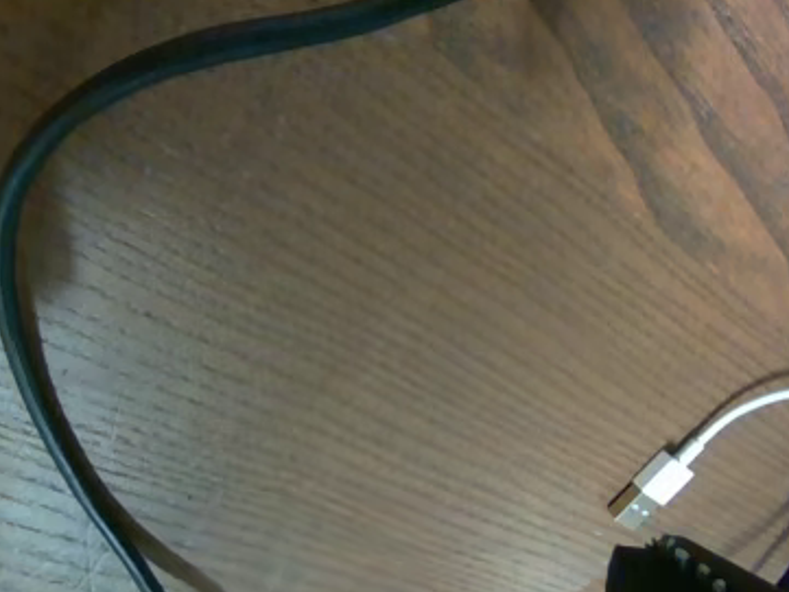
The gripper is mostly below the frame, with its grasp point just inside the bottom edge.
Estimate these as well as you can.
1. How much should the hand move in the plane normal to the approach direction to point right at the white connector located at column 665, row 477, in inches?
right by 4.5; down by 2.6
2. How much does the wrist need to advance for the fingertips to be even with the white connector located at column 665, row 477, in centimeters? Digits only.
10.6
